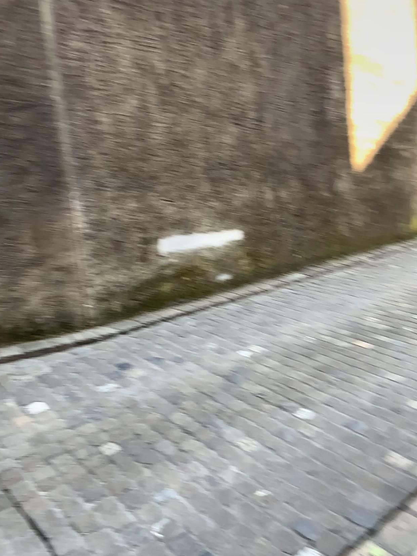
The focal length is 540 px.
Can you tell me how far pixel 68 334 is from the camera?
3.49 meters

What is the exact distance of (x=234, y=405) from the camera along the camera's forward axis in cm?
270

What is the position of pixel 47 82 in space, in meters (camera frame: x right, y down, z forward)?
(-0.97, -1.17, 3.21)

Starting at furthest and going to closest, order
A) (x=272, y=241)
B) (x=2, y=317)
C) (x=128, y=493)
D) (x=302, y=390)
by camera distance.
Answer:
(x=272, y=241)
(x=2, y=317)
(x=302, y=390)
(x=128, y=493)

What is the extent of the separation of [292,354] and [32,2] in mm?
2591

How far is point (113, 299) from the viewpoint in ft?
12.2

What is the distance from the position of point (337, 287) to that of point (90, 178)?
2457mm

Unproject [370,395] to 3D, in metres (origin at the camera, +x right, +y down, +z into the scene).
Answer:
(0.85, 0.62, 2.85)

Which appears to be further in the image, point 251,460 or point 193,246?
point 193,246

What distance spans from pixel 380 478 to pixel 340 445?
0.81 ft

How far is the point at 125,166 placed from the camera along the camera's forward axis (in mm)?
3668

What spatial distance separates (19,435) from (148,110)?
237 cm

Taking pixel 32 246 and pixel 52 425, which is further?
pixel 32 246

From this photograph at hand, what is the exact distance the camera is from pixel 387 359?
329 cm

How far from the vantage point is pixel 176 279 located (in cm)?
412

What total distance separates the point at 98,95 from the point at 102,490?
2458mm

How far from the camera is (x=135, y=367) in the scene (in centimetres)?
310

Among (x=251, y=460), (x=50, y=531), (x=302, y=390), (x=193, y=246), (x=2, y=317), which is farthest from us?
(x=193, y=246)

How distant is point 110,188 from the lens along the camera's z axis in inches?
142

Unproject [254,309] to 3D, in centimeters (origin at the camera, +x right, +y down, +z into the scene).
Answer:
(36, 25, 421)

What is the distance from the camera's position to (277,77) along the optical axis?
4763 millimetres

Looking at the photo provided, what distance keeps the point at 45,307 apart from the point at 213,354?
111cm

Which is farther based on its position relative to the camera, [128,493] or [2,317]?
[2,317]
